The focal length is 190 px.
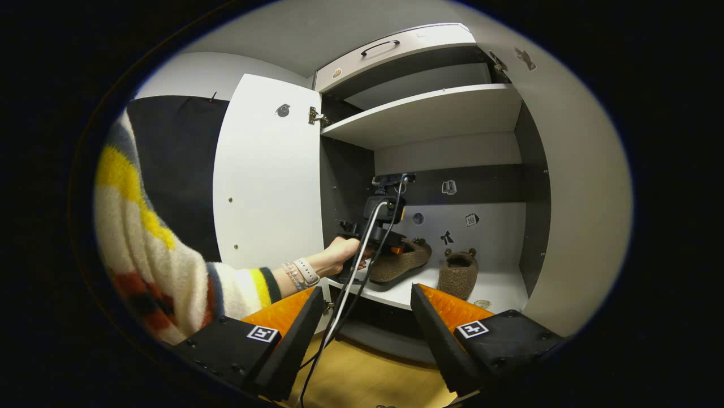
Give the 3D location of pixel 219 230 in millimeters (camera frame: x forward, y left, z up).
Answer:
(250, 263, -45)

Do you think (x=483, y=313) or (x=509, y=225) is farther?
(x=509, y=225)

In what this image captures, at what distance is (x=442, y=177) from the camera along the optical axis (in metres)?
0.508

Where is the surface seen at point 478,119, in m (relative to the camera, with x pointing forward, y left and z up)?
(0.329, -0.290, 0.253)

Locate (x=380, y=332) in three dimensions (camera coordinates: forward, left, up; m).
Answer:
(0.392, -0.050, -0.393)

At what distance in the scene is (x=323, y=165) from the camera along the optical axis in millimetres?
468

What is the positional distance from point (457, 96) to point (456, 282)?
1.319 feet

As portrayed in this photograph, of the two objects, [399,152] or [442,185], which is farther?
[399,152]

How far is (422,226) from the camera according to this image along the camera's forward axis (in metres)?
0.557

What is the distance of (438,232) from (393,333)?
1.220ft

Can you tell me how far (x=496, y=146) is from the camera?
387 millimetres

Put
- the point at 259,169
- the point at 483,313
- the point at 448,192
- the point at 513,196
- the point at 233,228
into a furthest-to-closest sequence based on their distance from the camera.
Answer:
the point at 448,192
the point at 513,196
the point at 259,169
the point at 233,228
the point at 483,313

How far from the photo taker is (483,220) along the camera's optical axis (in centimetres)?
43.0

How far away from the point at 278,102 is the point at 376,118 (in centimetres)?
25.1

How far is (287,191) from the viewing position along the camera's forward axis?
372mm

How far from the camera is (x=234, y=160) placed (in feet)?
0.895

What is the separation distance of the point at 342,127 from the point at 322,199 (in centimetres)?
22.5

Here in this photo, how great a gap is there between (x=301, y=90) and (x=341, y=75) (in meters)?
0.125

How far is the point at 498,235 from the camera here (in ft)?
1.314

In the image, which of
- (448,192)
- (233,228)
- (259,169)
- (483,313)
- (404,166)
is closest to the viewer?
(483,313)

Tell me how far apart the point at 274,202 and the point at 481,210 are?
0.534 m

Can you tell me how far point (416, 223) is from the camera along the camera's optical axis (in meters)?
0.569

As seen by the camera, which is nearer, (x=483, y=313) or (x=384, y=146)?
(x=483, y=313)
